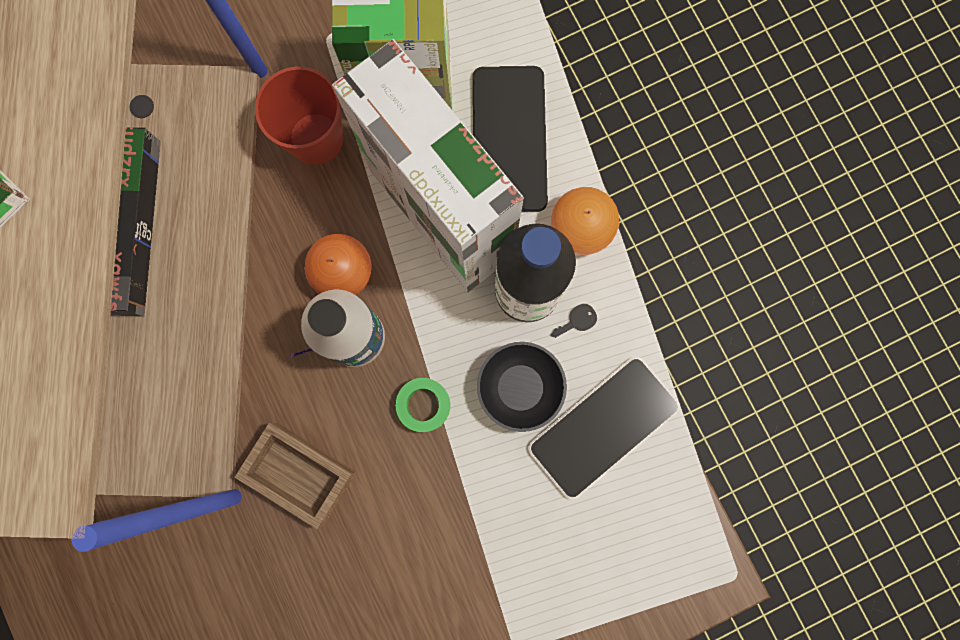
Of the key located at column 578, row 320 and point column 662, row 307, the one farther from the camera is point column 662, row 307.
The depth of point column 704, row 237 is 146.2 centimeters.
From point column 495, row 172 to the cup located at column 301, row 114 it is 31.6 centimeters.
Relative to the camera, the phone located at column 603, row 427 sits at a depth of 81.4 centimeters.
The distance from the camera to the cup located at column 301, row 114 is 85.5 centimeters.
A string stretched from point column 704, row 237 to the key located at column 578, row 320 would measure 71.1 centimeters.
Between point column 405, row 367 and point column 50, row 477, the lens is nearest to point column 50, row 477.
